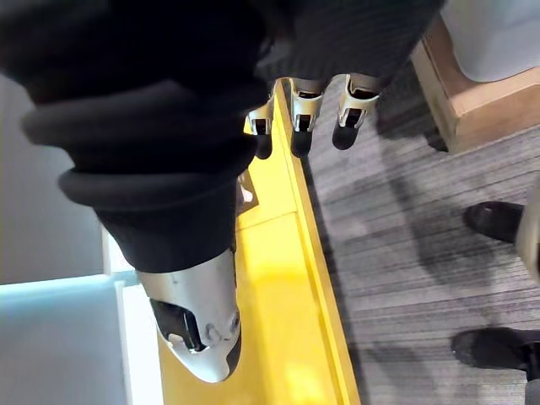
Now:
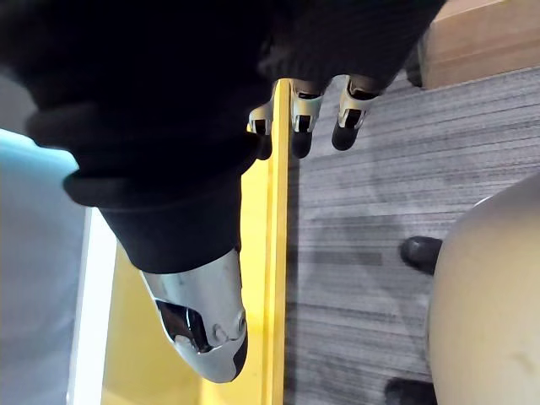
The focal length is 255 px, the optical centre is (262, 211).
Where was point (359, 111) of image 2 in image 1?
on the gripper
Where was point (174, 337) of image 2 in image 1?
on the gripper
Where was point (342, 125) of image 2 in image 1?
on the gripper
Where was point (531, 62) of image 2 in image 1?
out of view
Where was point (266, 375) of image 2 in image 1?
out of view
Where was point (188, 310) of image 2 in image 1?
on the gripper
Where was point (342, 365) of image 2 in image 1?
out of view
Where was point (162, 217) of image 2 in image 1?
on the gripper
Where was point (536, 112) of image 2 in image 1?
out of view
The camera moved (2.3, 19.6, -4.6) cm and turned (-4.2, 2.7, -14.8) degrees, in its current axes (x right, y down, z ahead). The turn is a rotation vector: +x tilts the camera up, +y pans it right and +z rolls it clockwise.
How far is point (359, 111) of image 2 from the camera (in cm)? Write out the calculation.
Match in image 1: it moves with the camera, so can't triangulate
Depth by eye ≈ 13.2 cm
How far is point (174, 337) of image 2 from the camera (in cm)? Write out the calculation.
Match in image 1: it moves with the camera, so can't triangulate
Depth by eye ≈ 7.6 cm
